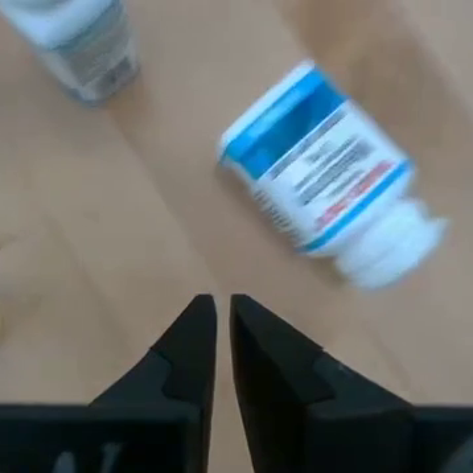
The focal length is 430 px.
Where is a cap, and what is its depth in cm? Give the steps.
Position in the image: (391, 246)
Edges: (351, 282), (428, 214)
Size in the image = √((428 - 351)² + (282 - 214)²) = 103 px
Real size ≈ 3.7 cm
Distance = focal length × real size / size in the image = 430 × 3.7 / 103 = 15.4 cm
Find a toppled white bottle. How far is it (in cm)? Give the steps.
Position in the image: (317, 163)
Edges: (257, 102), (414, 267)
Size in the image = √((414 - 257)² + (267 - 102)²) = 228 px
Real size ≈ 8.2 cm
Distance = focal length × real size / size in the image = 430 × 8.2 / 228 = 15.5 cm
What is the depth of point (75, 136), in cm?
19.9
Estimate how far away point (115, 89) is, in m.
0.198
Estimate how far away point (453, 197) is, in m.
0.192
